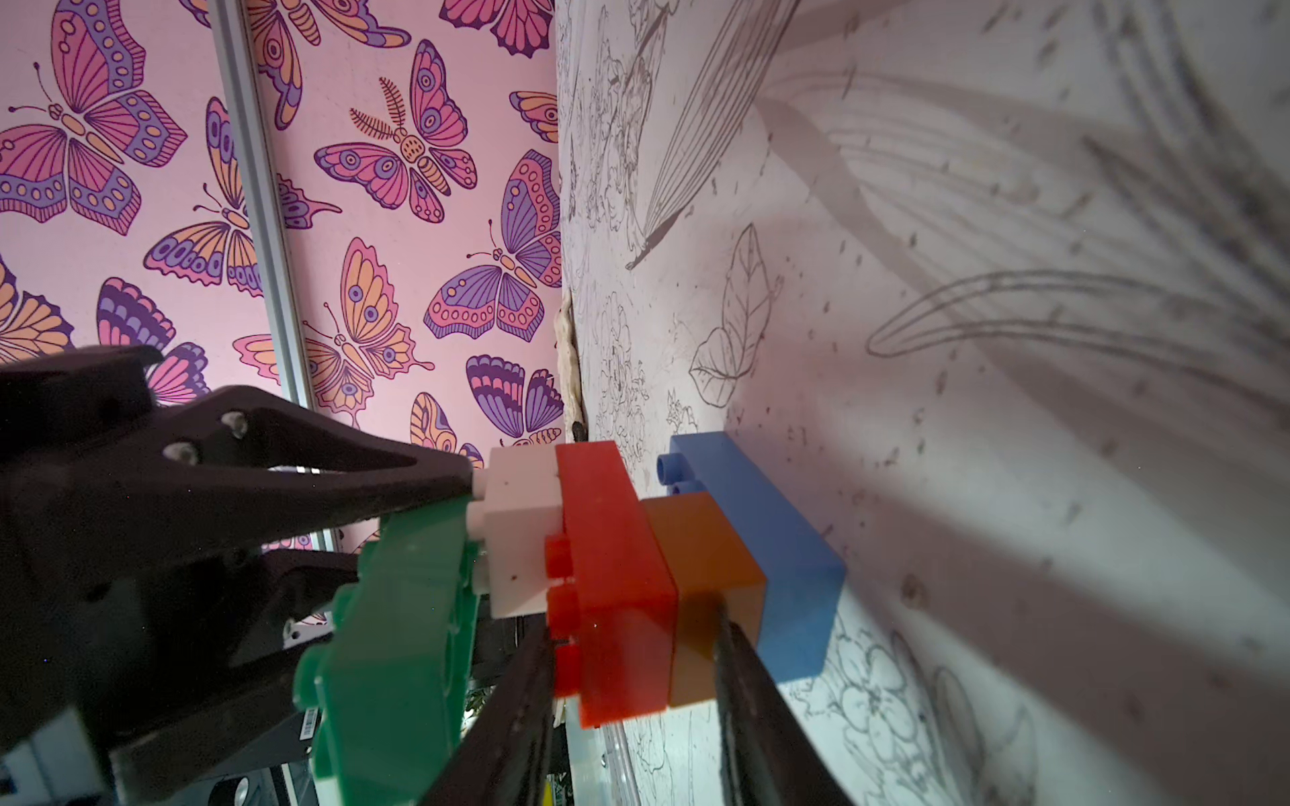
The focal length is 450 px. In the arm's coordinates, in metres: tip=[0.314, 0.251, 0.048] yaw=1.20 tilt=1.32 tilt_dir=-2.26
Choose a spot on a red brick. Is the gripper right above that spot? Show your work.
Red brick: at (615, 558)
Going straight down, the gripper lands at: (637, 653)
Error right in the image ≈ -0.007 m
Error up in the image ≈ 0.017 m
Image right, in the arm's axes = (cos(yaw), sin(yaw)) = (cos(1.20), sin(1.20)) = (0.362, 0.932)
Image up, in the arm's axes = (-sin(yaw), cos(yaw)) = (-0.932, 0.362)
Move = error right * image right + error up * image up = -0.007 * (0.362, 0.932) + 0.017 * (-0.932, 0.362) = (-0.018, 0.000) m
Target = tip + move = (0.314, 0.251) + (-0.018, 0.000) = (0.296, 0.251) m
Distance to move = sqrt((-0.018)^2 + 0.000^2) = 0.018 m
Lined up (within 0.02 m)? 0.018 < 0.02, so yes
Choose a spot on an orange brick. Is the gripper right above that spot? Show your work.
Orange brick: at (704, 551)
Going straight down, the gripper lands at: (637, 653)
Error right in the image ≈ -0.004 m
Error up in the image ≈ 0.017 m
Image right, in the arm's axes = (cos(yaw), sin(yaw)) = (cos(1.20), sin(1.20)) = (0.362, 0.932)
Image up, in the arm's axes = (-sin(yaw), cos(yaw)) = (-0.932, 0.362)
Move = error right * image right + error up * image up = -0.004 * (0.362, 0.932) + 0.017 * (-0.932, 0.362) = (-0.017, 0.002) m
Target = tip + move = (0.314, 0.251) + (-0.017, 0.002) = (0.297, 0.253) m
Distance to move = sqrt((-0.017)^2 + 0.002^2) = 0.017 m
Lined up (within 0.02 m)? 0.017 < 0.02, so yes
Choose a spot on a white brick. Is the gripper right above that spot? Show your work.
White brick: at (521, 531)
Going straight down, the gripper lands at: (637, 653)
Error right in the image ≈ -0.026 m
Error up in the image ≈ 0.015 m
Image right, in the arm's axes = (cos(yaw), sin(yaw)) = (cos(1.20), sin(1.20)) = (0.362, 0.932)
Image up, in the arm's axes = (-sin(yaw), cos(yaw)) = (-0.932, 0.362)
Move = error right * image right + error up * image up = -0.026 * (0.362, 0.932) + 0.015 * (-0.932, 0.362) = (-0.023, -0.019) m
Target = tip + move = (0.314, 0.251) + (-0.023, -0.019) = (0.291, 0.232) m
Distance to move = sqrt((-0.023)^2 + (-0.019)^2) = 0.030 m
Lined up (within 0.02 m)? 0.030 >= 0.02, so no
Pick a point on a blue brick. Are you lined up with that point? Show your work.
Blue brick: at (760, 522)
Going straight down, the gripper lands at: (637, 653)
Error right in the image ≈ -0.010 m (measured in the arm's xy plane; from this camera angle, the point appears right of the landing spot)
Error up in the image ≈ 0.018 m
Image right, in the arm's axes = (cos(yaw), sin(yaw)) = (cos(1.20), sin(1.20)) = (0.362, 0.932)
Image up, in the arm's axes = (-sin(yaw), cos(yaw)) = (-0.932, 0.362)
Move = error right * image right + error up * image up = -0.010 * (0.362, 0.932) + 0.018 * (-0.932, 0.362) = (-0.020, -0.003) m
Target = tip + move = (0.314, 0.251) + (-0.020, -0.003) = (0.294, 0.248) m
Distance to move = sqrt((-0.020)^2 + (-0.003)^2) = 0.02022 m
Lined up (within 0.02 m)? 0.02022 >= 0.02, so no
